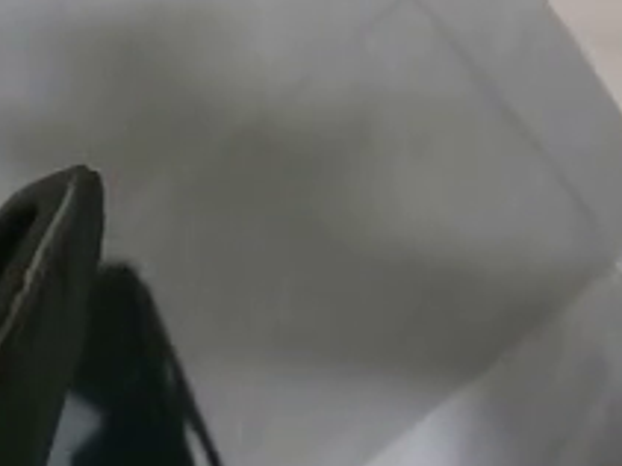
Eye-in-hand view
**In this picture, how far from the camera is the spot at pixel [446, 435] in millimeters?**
997 millimetres.

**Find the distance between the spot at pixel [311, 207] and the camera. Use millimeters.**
782 millimetres.

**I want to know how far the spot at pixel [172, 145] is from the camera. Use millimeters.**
716 millimetres.

